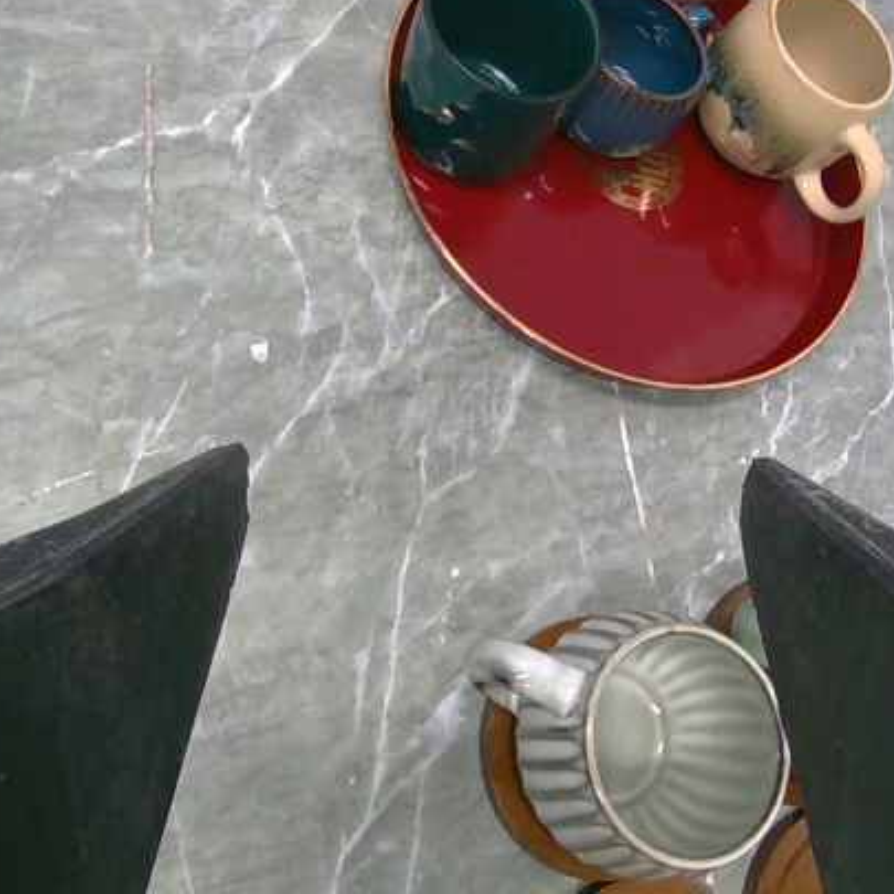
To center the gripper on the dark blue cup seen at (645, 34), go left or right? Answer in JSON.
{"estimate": "right"}

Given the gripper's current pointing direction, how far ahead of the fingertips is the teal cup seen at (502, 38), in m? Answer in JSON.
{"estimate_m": 0.34}

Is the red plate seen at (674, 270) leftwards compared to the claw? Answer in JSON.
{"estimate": false}

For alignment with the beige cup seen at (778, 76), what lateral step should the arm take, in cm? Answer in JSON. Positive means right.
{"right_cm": 13}

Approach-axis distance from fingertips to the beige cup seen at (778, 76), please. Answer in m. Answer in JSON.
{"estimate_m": 0.33}

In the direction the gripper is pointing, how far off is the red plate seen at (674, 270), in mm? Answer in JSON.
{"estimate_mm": 276}

